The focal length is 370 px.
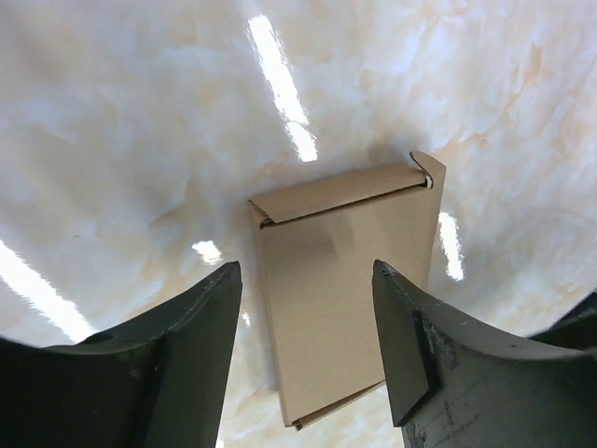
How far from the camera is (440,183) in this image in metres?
0.175

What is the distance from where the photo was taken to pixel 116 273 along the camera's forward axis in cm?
15.0

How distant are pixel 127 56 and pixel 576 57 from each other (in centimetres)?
26.1

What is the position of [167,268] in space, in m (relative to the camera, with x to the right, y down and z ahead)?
(-0.060, 0.019, 0.159)

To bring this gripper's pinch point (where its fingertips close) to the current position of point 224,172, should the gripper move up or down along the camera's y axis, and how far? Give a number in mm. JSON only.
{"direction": "up", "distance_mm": 41}

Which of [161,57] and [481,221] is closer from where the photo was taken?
[161,57]

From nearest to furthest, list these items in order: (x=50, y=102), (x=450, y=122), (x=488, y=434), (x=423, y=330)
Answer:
(x=488, y=434)
(x=423, y=330)
(x=50, y=102)
(x=450, y=122)

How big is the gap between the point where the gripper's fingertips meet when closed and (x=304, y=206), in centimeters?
2.6

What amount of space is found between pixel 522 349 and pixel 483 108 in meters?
0.183

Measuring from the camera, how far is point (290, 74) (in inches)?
5.95

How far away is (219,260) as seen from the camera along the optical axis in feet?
0.557

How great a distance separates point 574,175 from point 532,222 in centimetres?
5.0

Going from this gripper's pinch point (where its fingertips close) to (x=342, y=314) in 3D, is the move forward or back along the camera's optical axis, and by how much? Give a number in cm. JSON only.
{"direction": "forward", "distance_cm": 3.2}

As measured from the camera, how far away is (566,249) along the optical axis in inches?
12.72

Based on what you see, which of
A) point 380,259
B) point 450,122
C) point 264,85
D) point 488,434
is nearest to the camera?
point 488,434

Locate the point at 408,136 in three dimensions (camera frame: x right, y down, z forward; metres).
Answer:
(0.055, -0.046, 0.192)

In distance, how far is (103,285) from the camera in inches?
5.87

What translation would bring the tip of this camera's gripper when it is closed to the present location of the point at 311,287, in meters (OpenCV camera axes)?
(0.003, 0.009, 0.017)

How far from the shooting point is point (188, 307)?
0.315ft

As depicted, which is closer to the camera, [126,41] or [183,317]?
[183,317]

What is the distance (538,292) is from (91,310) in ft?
1.160

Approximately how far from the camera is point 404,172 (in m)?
0.176

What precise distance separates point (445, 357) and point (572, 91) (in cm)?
25.4

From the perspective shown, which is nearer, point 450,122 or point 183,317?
point 183,317

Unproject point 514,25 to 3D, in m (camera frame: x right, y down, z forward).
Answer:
(0.115, -0.108, 0.196)

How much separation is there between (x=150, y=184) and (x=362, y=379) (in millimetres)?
155

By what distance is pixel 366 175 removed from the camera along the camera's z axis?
7.06 inches
